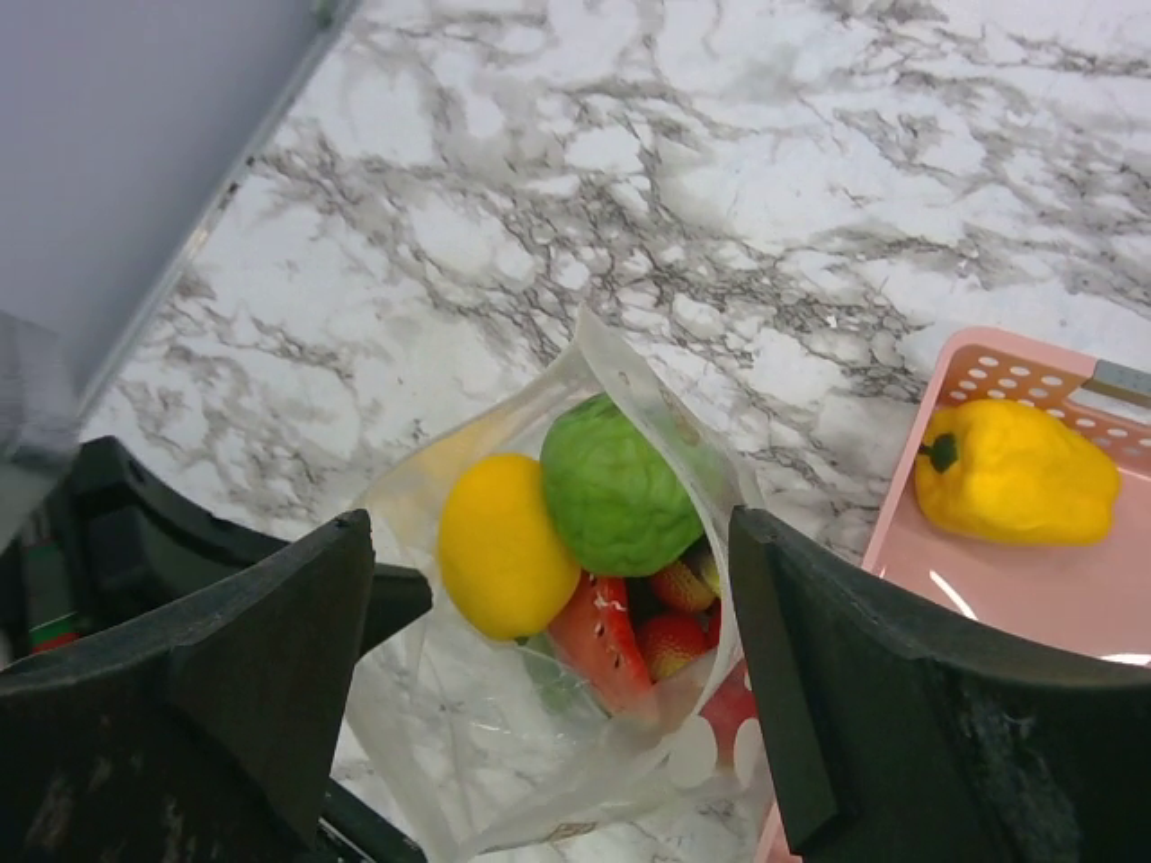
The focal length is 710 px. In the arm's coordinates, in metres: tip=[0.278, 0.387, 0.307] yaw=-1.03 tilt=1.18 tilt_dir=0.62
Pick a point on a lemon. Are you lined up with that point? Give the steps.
Lemon: pixel (509, 570)
Going straight down, the gripper lands at: (649, 594)
Error right in the picture ≈ -0.053 m
Error up in the picture ≈ 0.009 m
Picture right, in the arm's axes = (cos(yaw), sin(yaw)) = (cos(-1.03), sin(-1.03)) = (0.515, -0.857)
Picture up, in the arm's axes = (-sin(yaw), cos(yaw)) = (0.857, 0.515)
Move = error right × picture right + error up × picture up = -0.053 × (0.515, -0.857) + 0.009 × (0.857, 0.515) = (-0.020, 0.050) m
Goal = tip + move = (0.278, 0.387) + (-0.020, 0.050) = (0.258, 0.437) m
Length of the move = √((-0.020)² + 0.050²) = 0.054 m
Lined up (within 0.02 m)? 0.054 ≥ 0.02, so no
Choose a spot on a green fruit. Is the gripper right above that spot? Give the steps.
Green fruit: pixel (621, 511)
Going straight down, the gripper lands at: (649, 594)
Error right in the picture ≈ -0.002 m
Error up in the picture ≈ 0.026 m
Picture right, in the arm's axes = (cos(yaw), sin(yaw)) = (cos(-1.03), sin(-1.03)) = (0.515, -0.857)
Picture up, in the arm's axes = (-sin(yaw), cos(yaw)) = (0.857, 0.515)
Move = error right × picture right + error up × picture up = -0.002 × (0.515, -0.857) + 0.026 × (0.857, 0.515) = (0.021, 0.015) m
Goal = tip + move = (0.278, 0.387) + (0.021, 0.015) = (0.299, 0.402) m
Length of the move = √(0.021² + 0.015²) = 0.026 m
Lined up (within 0.02 m)? 0.026 ≥ 0.02, so no
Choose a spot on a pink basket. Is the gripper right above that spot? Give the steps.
Pink basket: pixel (1081, 601)
Going straight down, the gripper lands at: (649, 594)
Error right in the picture ≈ 0.220 m
Error up in the picture ≈ -0.001 m
Picture right, in the arm's axes = (cos(yaw), sin(yaw)) = (cos(-1.03), sin(-1.03)) = (0.515, -0.857)
Picture up, in the arm's axes = (-sin(yaw), cos(yaw)) = (0.857, 0.515)
Move = error right × picture right + error up × picture up = 0.220 × (0.515, -0.857) + (-0.001) × (0.857, 0.515) = (0.112, -0.189) m
Goal = tip + move = (0.278, 0.387) + (0.112, -0.189) = (0.390, 0.198) m
Length of the move = √(0.112² + (-0.189)²) = 0.220 m
Lined up (within 0.02 m)? 0.220 ≥ 0.02, so no
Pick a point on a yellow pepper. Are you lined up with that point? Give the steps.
Yellow pepper: pixel (1004, 475)
Going straight down, the gripper lands at: (649, 594)
Error right in the picture ≈ 0.167 m
Error up in the picture ≈ 0.053 m
Picture right, in the arm's axes = (cos(yaw), sin(yaw)) = (cos(-1.03), sin(-1.03)) = (0.515, -0.857)
Picture up, in the arm's axes = (-sin(yaw), cos(yaw)) = (0.857, 0.515)
Move = error right × picture right + error up × picture up = 0.167 × (0.515, -0.857) + 0.053 × (0.857, 0.515) = (0.131, -0.116) m
Goal = tip + move = (0.278, 0.387) + (0.131, -0.116) = (0.409, 0.271) m
Length of the move = √(0.131² + (-0.116)²) = 0.175 m
Lined up (within 0.02 m)? 0.175 ≥ 0.02, so no
